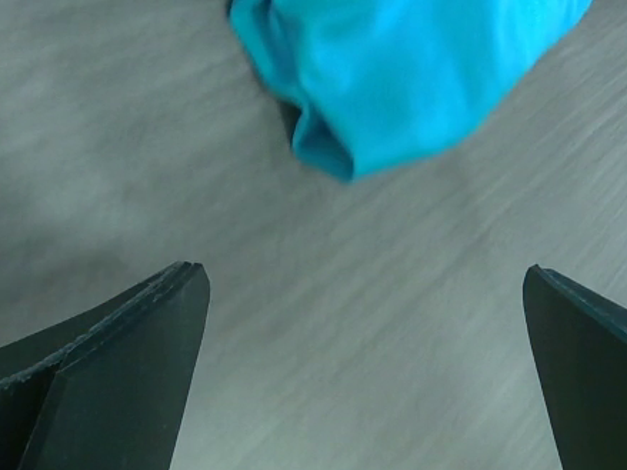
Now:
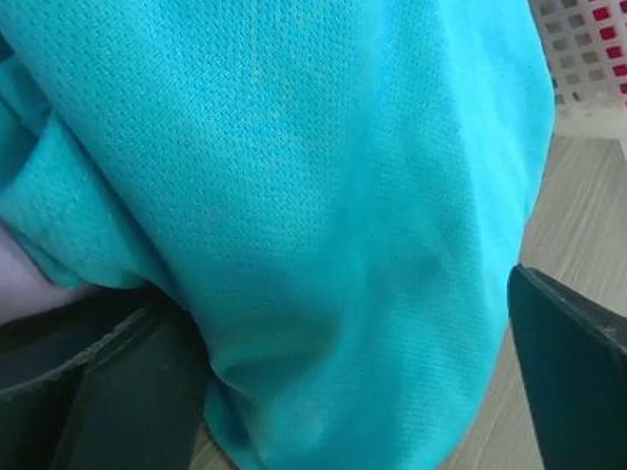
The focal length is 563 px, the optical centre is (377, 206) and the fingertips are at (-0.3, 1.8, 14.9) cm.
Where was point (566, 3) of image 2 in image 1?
out of view
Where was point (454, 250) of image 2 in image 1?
out of view
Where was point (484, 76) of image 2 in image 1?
out of view
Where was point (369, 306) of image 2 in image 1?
[403, 3]
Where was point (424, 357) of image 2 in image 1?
[440, 60]
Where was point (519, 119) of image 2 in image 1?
out of view
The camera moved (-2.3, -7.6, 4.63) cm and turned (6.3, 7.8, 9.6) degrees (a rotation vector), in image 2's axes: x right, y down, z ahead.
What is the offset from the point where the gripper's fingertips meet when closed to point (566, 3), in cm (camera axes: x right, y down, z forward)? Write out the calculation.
In image 1: out of view, so can't triangulate
Estimated depth ≈ 27.8 cm
Right of the camera = (x - centre x) · depth / focal length = (566 - 377) · 27.8 / 563 = 9.3 cm
Down from the camera = (y - centre y) · depth / focal length = (3 - 206) · 27.8 / 563 = -10.0 cm
From the fingertips = (right, down, depth) - fingertips = (9.3, -10.0, 27.8) - (-0.3, 1.8, 14.9) = (9.6, -11.8, 12.9) cm
Between the fingers? no
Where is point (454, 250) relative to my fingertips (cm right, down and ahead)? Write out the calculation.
In image 1: out of view, so can't triangulate
Estimated depth ≈ 16.3 cm
Right of the camera = (x - centre x) · depth / focal length = (454 - 377) · 16.3 / 563 = 2.2 cm
Down from the camera = (y - centre y) · depth / focal length = (250 - 206) · 16.3 / 563 = 1.3 cm
From the fingertips = (right, down, depth) - fingertips = (2.2, 1.3, 16.3) - (-0.3, 1.8, 14.9) = (2.5, -0.5, 1.4) cm
Between the fingers? maybe
